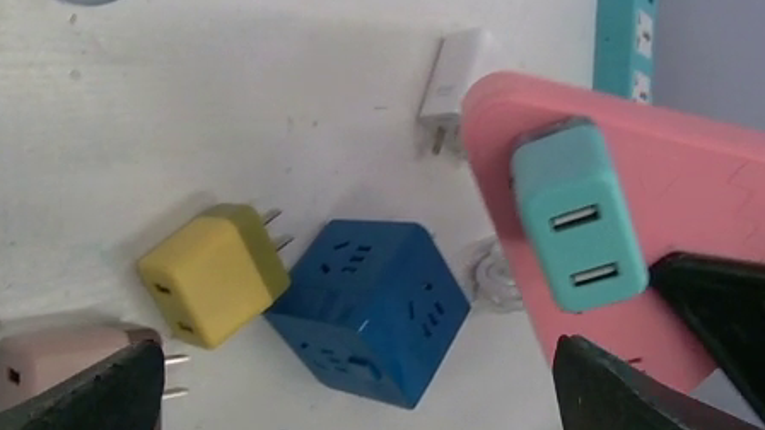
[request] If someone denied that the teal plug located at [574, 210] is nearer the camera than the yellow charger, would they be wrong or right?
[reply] wrong
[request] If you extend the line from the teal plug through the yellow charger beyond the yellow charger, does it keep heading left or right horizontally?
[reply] left
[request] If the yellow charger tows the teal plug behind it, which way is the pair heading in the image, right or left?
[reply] left
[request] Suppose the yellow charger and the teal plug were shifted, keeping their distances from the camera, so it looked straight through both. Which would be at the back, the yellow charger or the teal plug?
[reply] the yellow charger
